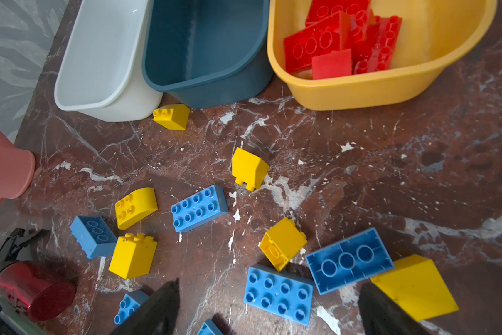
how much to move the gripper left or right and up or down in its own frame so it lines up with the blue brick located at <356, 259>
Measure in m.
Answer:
0.081 metres to the right, then 0.050 metres down.
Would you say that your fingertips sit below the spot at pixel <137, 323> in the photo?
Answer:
No.
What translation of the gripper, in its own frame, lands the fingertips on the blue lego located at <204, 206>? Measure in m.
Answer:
0.069 metres to the left, then 0.044 metres down, then 0.131 metres forward.
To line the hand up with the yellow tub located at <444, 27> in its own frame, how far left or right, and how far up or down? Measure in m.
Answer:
0.166 metres to the right, then 0.121 metres up.
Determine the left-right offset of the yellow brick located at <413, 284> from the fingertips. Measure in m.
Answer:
0.109 metres to the right.
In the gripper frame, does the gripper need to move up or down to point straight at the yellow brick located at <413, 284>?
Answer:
Down.
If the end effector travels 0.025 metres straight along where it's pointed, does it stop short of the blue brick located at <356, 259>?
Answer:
Yes.
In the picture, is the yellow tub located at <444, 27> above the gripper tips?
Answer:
Yes.
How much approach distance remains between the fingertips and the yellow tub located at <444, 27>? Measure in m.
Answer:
0.156 metres.
